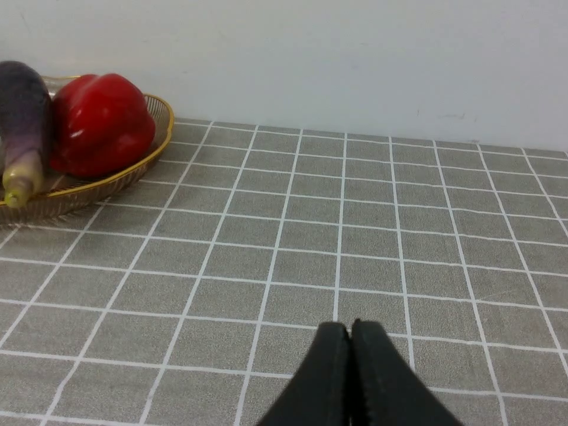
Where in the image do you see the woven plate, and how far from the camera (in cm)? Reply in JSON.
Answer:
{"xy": [60, 199], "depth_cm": 41.3}

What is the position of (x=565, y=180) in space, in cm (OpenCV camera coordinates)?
(26.2, -3.0, 48.2)

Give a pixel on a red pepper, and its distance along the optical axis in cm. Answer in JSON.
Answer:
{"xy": [99, 125], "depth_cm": 44.8}

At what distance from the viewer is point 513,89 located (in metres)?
0.516

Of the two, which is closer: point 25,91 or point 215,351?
point 215,351

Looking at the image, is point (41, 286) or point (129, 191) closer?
point (41, 286)

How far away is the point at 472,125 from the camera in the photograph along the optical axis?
54.4 centimetres

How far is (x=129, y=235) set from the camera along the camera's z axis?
0.406m

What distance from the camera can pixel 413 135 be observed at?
1.832ft

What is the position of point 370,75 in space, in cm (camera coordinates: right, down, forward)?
(8.5, -13.6, 52.7)

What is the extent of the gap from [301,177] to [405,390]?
1.302 feet

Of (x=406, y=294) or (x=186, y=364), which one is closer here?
(x=186, y=364)

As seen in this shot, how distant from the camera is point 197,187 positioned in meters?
0.461

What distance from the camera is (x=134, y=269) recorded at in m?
0.372

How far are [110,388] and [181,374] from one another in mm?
36

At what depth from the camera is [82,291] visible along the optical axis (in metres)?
0.355

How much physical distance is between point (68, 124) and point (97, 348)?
0.670 ft

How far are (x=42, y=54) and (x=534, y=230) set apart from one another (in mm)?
498

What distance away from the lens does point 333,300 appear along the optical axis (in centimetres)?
34.4

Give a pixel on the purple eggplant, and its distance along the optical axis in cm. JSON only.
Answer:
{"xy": [18, 118], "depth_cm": 41.1}
